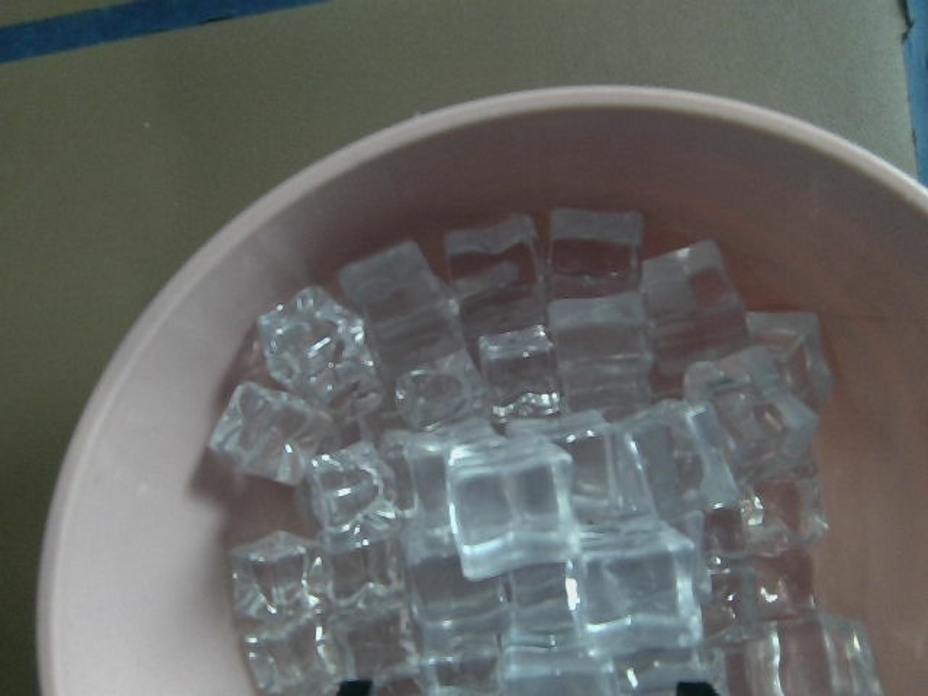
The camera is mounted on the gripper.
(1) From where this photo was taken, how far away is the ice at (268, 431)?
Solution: About 158 mm.
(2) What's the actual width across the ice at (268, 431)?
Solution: Somewhere near 23 mm.
